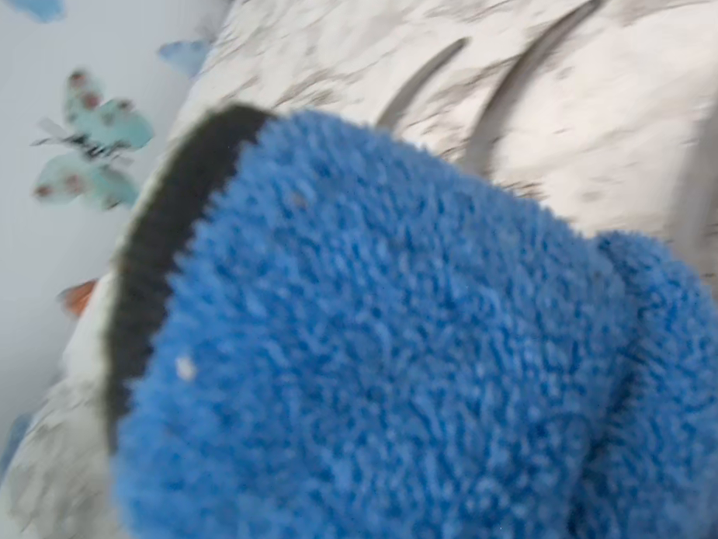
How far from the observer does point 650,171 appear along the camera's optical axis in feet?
0.696

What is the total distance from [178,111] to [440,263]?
77.6 centimetres

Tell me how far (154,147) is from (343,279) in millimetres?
760

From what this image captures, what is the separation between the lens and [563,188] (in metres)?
0.246

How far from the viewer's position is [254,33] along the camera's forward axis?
0.660 metres

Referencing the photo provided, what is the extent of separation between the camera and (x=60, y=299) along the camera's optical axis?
27.61 inches

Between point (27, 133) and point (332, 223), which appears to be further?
point (27, 133)

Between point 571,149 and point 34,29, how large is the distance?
0.644 meters

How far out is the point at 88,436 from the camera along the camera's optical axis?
51.7cm

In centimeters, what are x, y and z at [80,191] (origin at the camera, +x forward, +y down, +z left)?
(71.8, -7.8, 29.6)

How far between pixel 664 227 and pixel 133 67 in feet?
2.298

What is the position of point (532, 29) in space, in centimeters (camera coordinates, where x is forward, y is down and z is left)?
(31.4, -13.8, -10.7)

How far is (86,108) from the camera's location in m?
0.724

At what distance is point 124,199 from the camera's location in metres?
0.742

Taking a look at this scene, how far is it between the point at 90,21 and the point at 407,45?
18.09 inches

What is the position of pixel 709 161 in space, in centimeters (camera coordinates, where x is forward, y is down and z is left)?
(19.3, -4.4, -14.6)

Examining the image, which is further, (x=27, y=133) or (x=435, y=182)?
(x=27, y=133)

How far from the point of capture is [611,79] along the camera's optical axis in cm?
25.2

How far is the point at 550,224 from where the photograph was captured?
60 millimetres

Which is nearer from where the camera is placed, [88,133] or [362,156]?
[362,156]

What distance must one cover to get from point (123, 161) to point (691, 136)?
67.7cm
